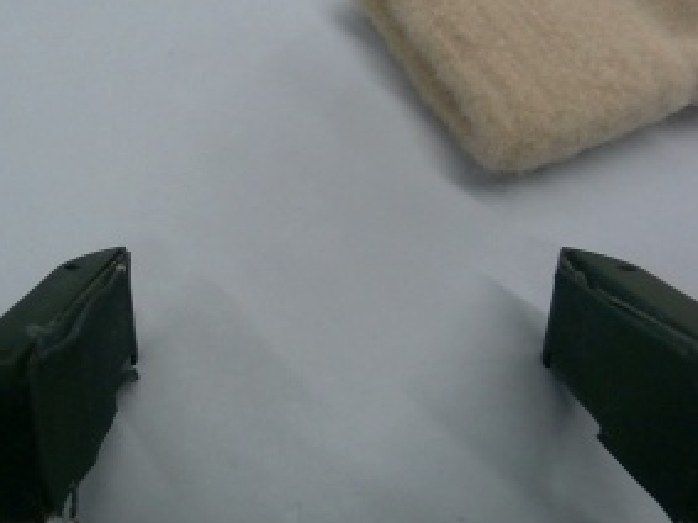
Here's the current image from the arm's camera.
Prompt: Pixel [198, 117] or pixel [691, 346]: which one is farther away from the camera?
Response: pixel [198, 117]

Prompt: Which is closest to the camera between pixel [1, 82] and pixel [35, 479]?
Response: pixel [35, 479]

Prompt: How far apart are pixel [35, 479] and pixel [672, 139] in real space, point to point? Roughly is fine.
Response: 15 cm

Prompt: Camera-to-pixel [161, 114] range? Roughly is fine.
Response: 13 cm

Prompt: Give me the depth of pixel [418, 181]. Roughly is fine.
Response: 13 cm

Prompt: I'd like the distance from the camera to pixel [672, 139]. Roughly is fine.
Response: 14 cm

